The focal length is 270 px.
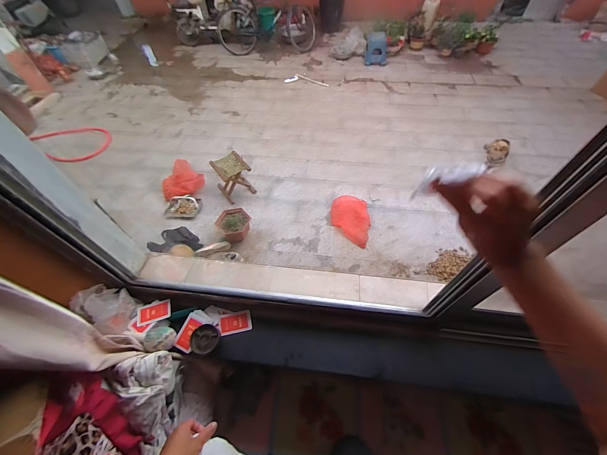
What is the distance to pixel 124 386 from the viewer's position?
569mm

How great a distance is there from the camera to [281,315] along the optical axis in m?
0.754

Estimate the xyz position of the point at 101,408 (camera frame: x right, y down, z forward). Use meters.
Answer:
(-0.384, 0.344, 0.514)

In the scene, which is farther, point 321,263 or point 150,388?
point 321,263

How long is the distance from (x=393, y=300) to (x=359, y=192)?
171.9 centimetres

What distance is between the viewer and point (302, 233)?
2.030m

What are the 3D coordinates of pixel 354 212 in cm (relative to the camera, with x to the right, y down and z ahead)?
(39.2, -11.7, 209.6)

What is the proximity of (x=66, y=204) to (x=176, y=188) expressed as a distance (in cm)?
158.9

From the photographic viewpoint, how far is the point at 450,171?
31.9cm

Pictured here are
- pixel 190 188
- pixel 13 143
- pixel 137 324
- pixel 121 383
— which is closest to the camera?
pixel 13 143

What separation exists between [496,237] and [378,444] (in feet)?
2.608

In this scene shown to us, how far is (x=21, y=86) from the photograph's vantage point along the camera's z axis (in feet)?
5.330

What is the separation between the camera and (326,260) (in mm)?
1917

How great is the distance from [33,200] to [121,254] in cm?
28.7

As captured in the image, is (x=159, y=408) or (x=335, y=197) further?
(x=335, y=197)

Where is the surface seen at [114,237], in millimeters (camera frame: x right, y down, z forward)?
(-519, 28, 744)

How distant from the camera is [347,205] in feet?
6.942

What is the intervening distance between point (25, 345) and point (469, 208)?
69.3 centimetres

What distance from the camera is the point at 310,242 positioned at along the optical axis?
2.023 m

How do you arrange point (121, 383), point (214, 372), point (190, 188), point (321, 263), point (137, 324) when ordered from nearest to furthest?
point (121, 383) → point (137, 324) → point (214, 372) → point (321, 263) → point (190, 188)

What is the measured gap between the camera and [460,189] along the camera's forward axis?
1.036ft

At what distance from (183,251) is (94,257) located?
0.985m

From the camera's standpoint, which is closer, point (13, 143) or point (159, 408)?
point (13, 143)
